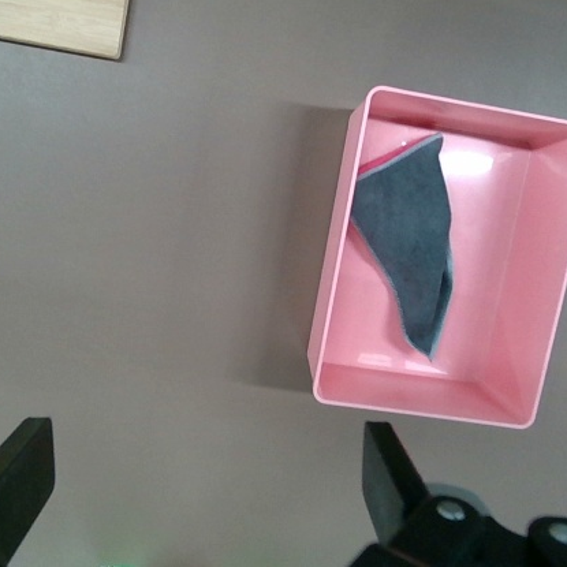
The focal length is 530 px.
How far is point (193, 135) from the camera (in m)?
0.598
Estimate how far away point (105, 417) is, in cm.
63.1
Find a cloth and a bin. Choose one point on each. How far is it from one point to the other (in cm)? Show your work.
Cloth: at (409, 231), depth ≈ 60.8 cm
Bin: at (551, 279), depth ≈ 55.6 cm
Offset in the image plane ≈ 14.5 cm
Depth offset = 60.8 − 55.6 = 5.2 cm
Total distance = √(offset in the image plane² + depth offset²) = √(14.5² + 5.2²) = 15.4 cm
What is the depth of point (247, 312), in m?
0.625
